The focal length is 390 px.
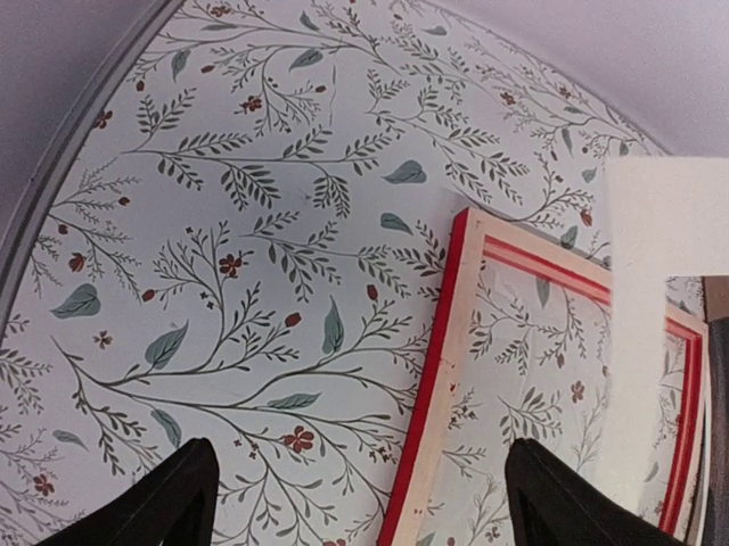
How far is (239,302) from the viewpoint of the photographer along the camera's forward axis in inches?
8.29

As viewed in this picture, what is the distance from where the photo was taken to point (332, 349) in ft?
0.716

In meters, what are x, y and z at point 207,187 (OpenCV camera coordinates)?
(-0.093, -0.049, 0.221)

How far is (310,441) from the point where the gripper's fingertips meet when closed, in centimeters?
12.1

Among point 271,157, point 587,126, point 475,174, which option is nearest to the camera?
point 271,157

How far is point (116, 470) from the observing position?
6.58 inches

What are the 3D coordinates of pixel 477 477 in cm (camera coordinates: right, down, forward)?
(7.6, 13.7, 22.1)

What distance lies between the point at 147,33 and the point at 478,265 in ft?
1.002

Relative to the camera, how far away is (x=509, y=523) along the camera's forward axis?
218 mm

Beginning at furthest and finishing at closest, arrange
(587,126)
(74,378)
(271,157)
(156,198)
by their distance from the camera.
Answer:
(587,126) → (271,157) → (156,198) → (74,378)

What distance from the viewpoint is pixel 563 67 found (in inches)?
14.12

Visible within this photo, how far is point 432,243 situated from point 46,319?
248mm

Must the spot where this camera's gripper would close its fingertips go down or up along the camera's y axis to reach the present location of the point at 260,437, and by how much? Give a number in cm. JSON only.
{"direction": "down", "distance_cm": 4.2}

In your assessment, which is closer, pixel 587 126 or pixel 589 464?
pixel 589 464

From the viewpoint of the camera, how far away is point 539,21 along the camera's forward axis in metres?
0.322

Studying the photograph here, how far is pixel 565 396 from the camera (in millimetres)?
253

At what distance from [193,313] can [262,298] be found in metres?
0.041

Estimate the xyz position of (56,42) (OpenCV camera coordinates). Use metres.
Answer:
(-0.216, -0.160, 0.184)

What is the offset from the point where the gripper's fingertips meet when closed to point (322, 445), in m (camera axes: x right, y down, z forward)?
(-0.022, 0.049, 0.109)

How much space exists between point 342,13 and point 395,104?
0.107 meters

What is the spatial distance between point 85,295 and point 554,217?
33.9 cm

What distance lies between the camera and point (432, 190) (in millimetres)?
262

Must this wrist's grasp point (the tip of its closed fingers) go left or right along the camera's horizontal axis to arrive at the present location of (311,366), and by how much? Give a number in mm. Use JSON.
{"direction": "left", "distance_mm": 28}

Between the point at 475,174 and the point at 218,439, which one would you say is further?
the point at 475,174

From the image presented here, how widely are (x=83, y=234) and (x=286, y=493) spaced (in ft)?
0.632

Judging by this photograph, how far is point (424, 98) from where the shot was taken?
28.3cm
